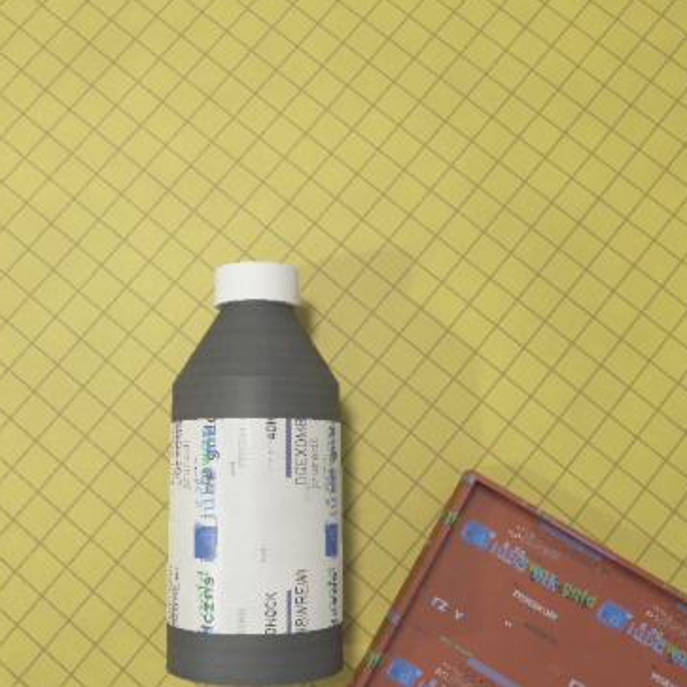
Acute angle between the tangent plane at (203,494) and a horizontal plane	32 deg
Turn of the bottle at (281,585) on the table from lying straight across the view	89 deg
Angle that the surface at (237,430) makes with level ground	9 deg
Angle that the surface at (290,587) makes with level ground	24 deg
